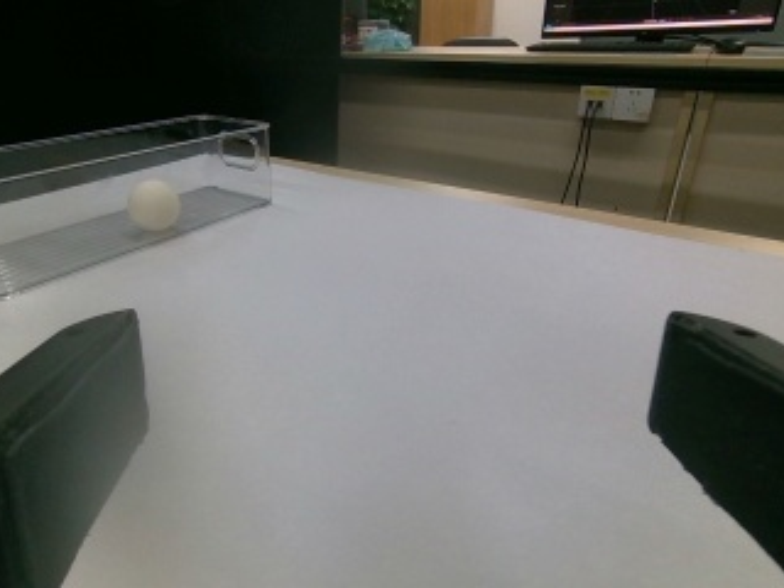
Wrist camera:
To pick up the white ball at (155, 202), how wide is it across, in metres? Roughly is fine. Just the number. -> 0.04
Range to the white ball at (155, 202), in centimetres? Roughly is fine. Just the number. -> 40
